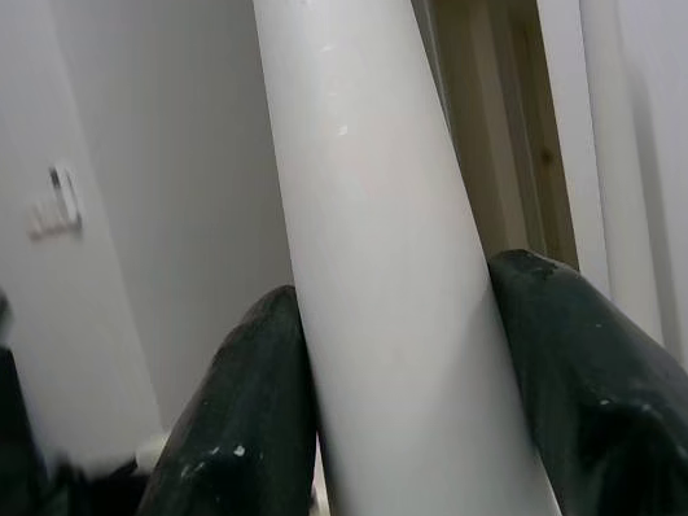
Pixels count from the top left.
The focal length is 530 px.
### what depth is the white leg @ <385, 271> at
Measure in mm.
78 millimetres

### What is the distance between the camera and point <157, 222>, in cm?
87.6 centimetres

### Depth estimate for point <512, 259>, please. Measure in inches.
3.3 inches

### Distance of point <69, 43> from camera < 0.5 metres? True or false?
false

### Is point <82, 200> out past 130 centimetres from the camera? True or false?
false

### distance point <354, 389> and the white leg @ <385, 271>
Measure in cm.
1.8 centimetres

